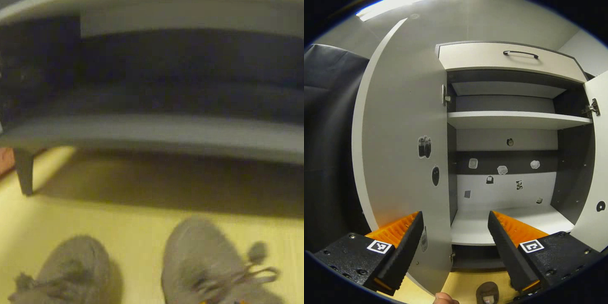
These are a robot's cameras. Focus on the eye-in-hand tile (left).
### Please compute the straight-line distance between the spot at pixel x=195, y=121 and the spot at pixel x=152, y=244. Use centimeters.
16.8

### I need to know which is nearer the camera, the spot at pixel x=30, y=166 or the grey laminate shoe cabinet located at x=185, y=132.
grey laminate shoe cabinet located at x=185, y=132

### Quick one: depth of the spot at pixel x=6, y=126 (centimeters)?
36.9

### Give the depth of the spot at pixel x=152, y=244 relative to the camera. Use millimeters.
286

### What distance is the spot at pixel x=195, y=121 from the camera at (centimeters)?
30.1

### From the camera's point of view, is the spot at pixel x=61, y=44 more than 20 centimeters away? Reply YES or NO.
YES

